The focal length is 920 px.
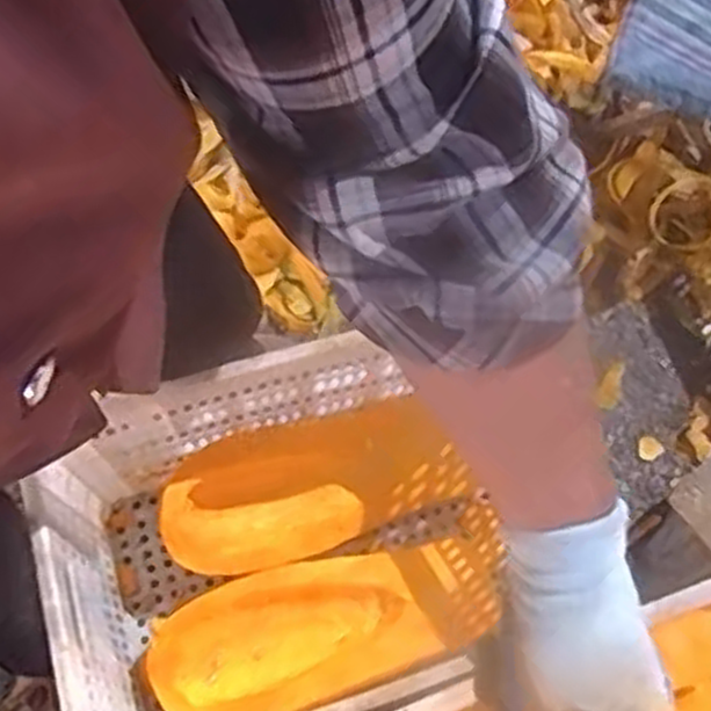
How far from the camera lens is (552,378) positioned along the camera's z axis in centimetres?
37.5

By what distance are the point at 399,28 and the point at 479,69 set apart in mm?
41

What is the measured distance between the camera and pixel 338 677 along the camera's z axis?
3.397 ft

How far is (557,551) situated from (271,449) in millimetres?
821

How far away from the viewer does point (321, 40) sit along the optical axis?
10.41 inches

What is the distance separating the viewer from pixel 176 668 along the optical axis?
1.089 meters

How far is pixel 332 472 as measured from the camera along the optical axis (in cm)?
117.5

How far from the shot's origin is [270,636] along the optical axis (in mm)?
1115

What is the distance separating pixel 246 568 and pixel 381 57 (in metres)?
0.922

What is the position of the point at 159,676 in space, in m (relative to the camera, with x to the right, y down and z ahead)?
(-0.218, 0.367, 1.069)

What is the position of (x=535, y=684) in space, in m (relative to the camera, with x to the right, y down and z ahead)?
(0.080, 0.145, 0.393)

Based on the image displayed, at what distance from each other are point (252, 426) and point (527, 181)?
31.67 inches

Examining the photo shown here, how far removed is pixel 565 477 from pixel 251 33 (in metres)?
0.219

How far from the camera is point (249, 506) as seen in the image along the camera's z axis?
1159mm

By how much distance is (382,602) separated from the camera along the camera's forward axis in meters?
1.089

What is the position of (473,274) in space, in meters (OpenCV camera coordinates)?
(0.045, -0.030, 0.336)

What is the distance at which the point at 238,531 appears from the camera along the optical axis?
1.140m
